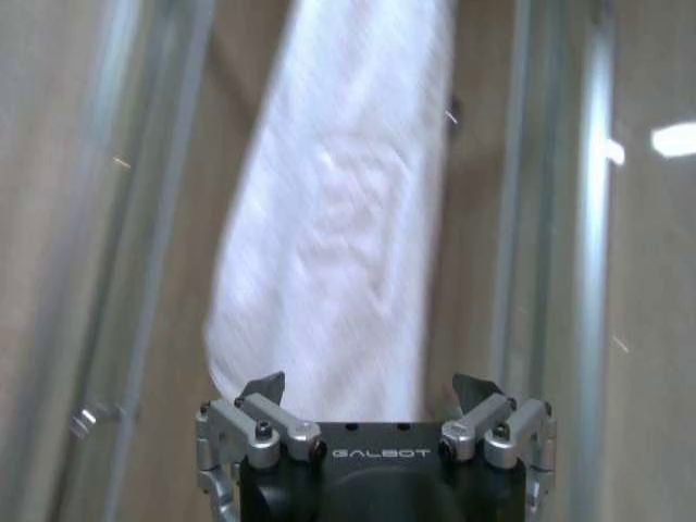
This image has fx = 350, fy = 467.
From the camera, how far is point column 318, row 206? 30.0 cm.
For this image, determine the depth of point column 318, row 128. 32.6 cm.
Depth to point column 349, row 214, please. 29.7 cm.
Tell me the distance from the viewpoint to point column 409, row 65. 31.9 cm.
depth of point column 352, row 183 30.0 cm.
Depth reading at point column 313, row 260? 29.7 cm.
